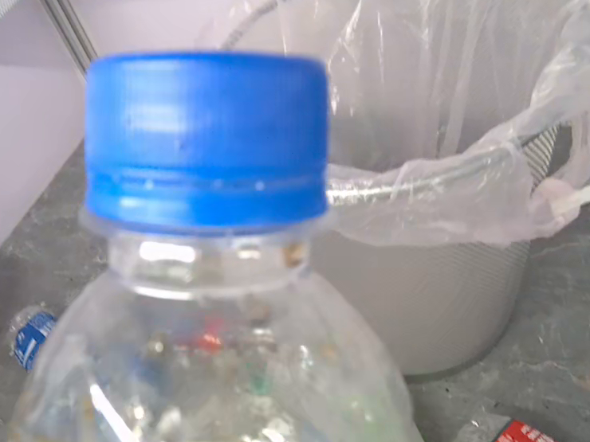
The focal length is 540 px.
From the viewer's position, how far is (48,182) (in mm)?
939

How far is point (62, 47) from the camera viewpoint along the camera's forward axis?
36.89 inches

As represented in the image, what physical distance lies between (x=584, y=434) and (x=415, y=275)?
0.716ft

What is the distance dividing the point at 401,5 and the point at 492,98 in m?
0.11

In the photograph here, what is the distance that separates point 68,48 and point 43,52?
56 millimetres

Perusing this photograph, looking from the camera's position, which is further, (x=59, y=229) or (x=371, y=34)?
(x=59, y=229)

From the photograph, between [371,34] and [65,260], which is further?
[65,260]

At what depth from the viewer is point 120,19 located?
892 millimetres

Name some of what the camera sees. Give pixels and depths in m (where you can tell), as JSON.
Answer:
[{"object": "blue cap", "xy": [207, 142]}, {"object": "bin", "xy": [452, 295], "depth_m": 0.430}]

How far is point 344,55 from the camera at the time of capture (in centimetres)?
51.6

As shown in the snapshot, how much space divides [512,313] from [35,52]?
818mm

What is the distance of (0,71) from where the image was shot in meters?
0.83

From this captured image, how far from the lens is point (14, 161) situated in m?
0.87

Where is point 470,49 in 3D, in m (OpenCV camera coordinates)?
(0.142, -0.135, 0.493)

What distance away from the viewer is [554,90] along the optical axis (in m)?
0.33

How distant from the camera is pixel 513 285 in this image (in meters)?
0.48

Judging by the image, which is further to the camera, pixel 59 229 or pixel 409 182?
pixel 59 229

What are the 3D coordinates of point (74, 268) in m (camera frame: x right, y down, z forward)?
(-0.323, 0.065, 0.738)
